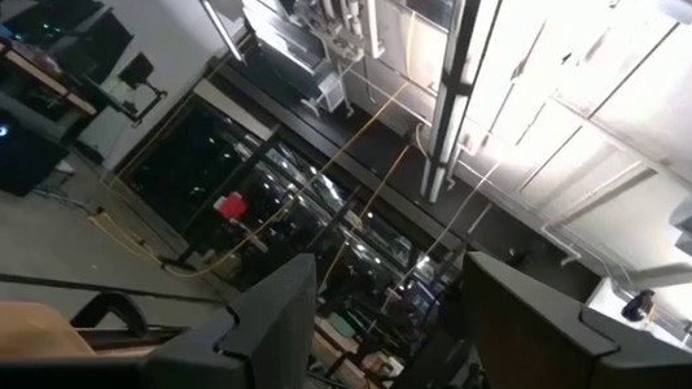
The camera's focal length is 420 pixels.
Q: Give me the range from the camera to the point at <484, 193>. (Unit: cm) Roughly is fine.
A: 472 cm
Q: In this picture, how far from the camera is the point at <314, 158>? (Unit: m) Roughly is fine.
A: 5.17 m
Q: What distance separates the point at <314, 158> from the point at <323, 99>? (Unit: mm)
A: 727 mm
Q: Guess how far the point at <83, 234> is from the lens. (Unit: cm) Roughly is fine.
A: 364 cm
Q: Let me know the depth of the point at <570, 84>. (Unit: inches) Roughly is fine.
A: 105 in
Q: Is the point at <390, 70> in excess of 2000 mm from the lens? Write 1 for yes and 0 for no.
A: 1
